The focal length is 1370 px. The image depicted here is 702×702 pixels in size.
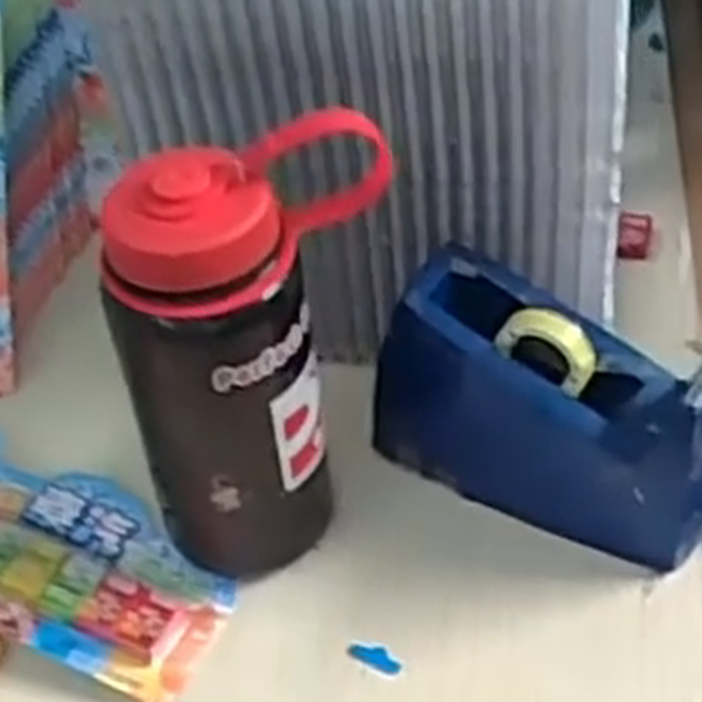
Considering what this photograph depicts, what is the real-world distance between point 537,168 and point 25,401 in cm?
25.9

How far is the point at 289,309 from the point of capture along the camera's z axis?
0.464m

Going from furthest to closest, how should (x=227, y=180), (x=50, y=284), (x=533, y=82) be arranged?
(x=50, y=284) > (x=533, y=82) > (x=227, y=180)

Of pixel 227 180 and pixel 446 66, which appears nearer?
pixel 227 180

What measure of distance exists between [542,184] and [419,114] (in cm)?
5.6

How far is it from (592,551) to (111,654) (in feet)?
0.612

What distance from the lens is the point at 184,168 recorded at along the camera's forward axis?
0.437 m

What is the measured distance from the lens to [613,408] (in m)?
0.510

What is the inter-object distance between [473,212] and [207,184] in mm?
143

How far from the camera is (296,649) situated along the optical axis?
0.509 meters

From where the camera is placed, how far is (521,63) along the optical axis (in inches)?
19.27

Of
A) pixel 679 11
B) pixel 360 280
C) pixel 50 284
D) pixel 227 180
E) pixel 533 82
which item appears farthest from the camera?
pixel 679 11

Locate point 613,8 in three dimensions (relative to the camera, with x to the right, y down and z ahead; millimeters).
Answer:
(91, -118, 467)

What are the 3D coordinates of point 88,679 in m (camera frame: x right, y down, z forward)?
(-0.095, 0.119, 0.505)

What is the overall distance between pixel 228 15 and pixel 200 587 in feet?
0.711

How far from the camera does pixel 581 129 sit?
49.8 centimetres

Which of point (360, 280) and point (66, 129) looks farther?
point (66, 129)

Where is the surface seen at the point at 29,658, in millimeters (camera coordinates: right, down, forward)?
(-118, 113, 512)

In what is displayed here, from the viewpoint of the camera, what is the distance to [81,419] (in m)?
0.637

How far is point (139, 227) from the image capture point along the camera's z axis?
0.431 meters

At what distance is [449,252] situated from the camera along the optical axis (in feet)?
1.753

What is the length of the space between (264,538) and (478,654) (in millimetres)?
91
